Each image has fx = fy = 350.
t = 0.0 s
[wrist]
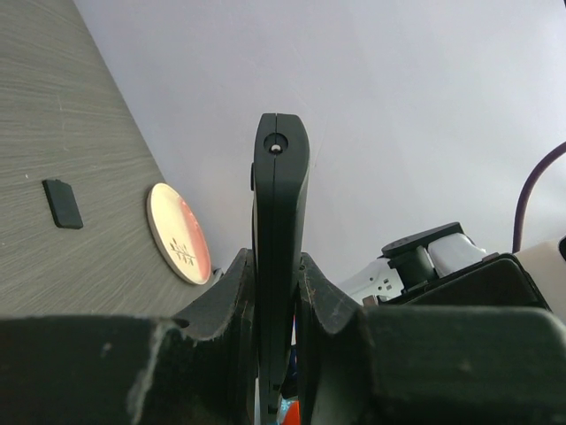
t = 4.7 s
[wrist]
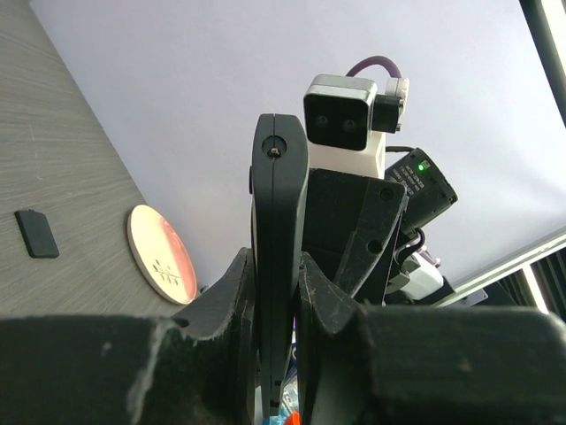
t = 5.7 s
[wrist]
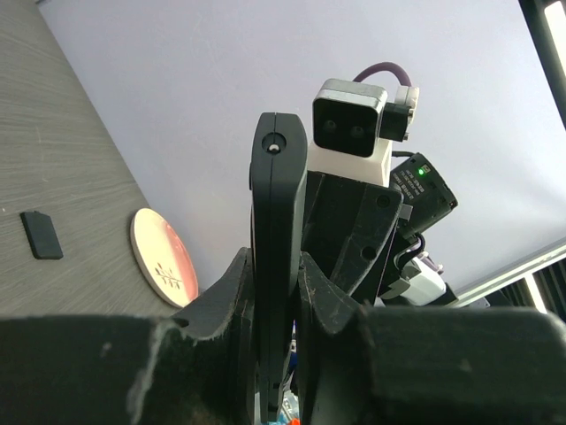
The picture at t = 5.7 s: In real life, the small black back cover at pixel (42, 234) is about 6.0 cm long.
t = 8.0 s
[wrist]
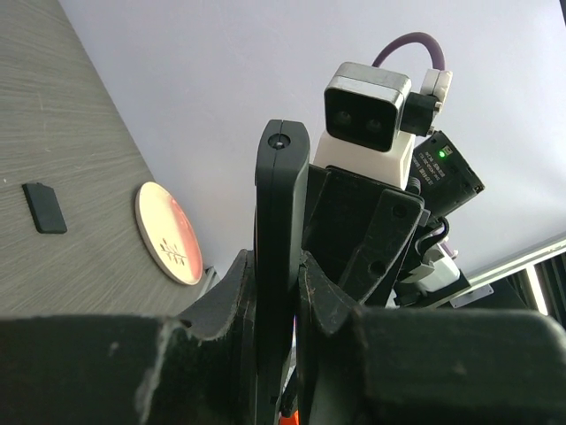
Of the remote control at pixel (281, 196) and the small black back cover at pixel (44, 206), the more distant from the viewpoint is the small black back cover.
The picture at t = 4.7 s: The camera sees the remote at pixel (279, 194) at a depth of 8.3 cm.
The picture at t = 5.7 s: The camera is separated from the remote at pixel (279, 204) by 8.6 cm.
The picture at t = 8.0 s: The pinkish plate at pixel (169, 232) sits 65.7 cm from the camera.
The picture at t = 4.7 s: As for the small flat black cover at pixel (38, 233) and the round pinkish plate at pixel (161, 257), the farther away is the round pinkish plate.
